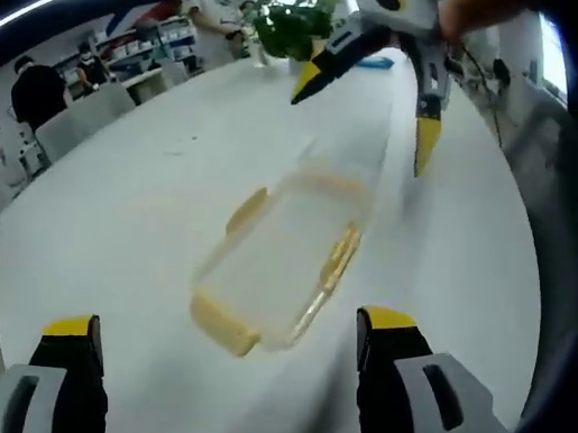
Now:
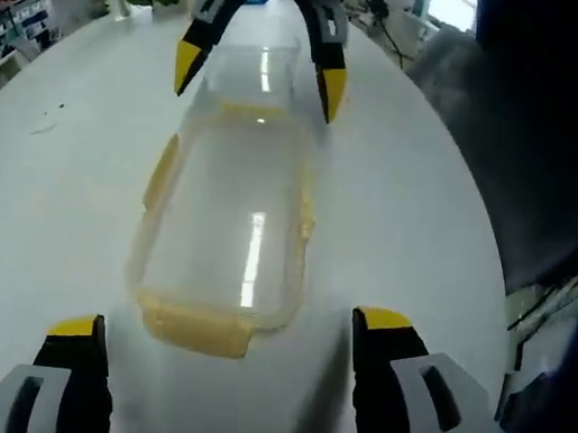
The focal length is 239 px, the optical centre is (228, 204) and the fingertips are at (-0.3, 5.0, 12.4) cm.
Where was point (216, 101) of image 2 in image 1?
[312, 168]
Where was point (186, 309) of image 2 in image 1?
[218, 305]
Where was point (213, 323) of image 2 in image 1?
[230, 321]
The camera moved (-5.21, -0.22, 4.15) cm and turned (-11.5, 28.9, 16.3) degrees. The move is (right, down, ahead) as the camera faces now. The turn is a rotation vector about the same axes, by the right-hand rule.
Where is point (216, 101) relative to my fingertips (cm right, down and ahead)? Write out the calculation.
Match in image 1: (312, 168)
Lens distortion: too large to triangulate
Estimated depth ≈ 24.2 cm
Right of the camera ≈ -1.3 cm
Down from the camera ≈ -11.3 cm
Offset = (right, down, depth) − fingertips = (-1.3, -11.3, 24.2) − (-0.3, 5.0, 12.4) = (-1.0, -16.3, 11.8) cm
Between the fingers? no
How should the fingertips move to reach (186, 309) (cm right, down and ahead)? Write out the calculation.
Match in image 1: (218, 305)
Lens distortion: too large to triangulate
Estimated depth ≈ 13.0 cm
Right of the camera ≈ -2.5 cm
Down from the camera ≈ 6.2 cm
Offset = (right, down, depth) − fingertips = (-2.5, 6.2, 13.0) − (-0.3, 5.0, 12.4) = (-2.2, 1.2, 0.6) cm
Between the fingers? maybe
